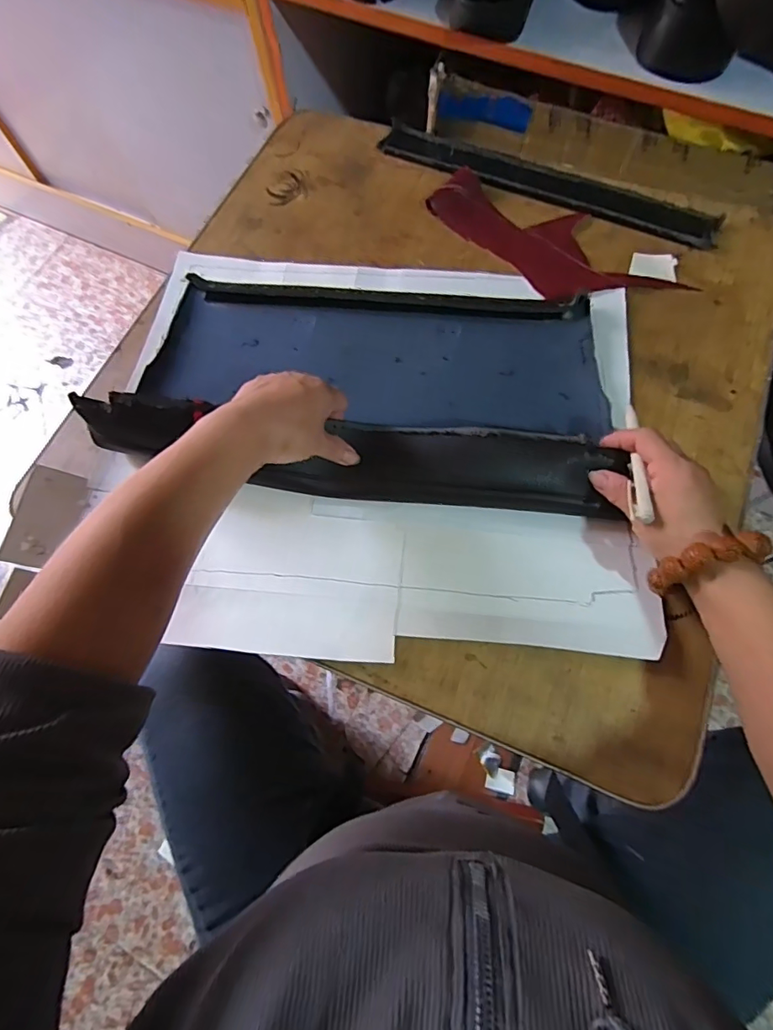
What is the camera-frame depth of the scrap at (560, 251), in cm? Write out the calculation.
Edges: (426, 200), (698, 291)
Actual size across the view ≈ 30.0 cm
Size in pixels = √((698 − 426)² + (291 − 200)²) = 287 px
Focal length ≈ 500 px
Distance = focal length × actual size ÷ size in pixels = 500 × 30.0 ÷ 287 = 52.3 cm
